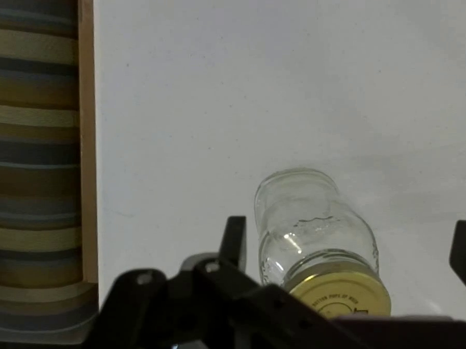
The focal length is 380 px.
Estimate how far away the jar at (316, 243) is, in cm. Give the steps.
Actual size: about 7.7 cm
Endpoints: (259, 249), (374, 238)
Size in the image = sqrt((374 - 259)^2 + (249 - 238)^2) = 116 px
Depth = focal length * actual size / size in the image = 380 * 7.7 / 116 = 25.2 cm
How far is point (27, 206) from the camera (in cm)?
40.4
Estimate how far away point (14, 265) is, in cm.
42.4
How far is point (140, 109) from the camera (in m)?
0.341
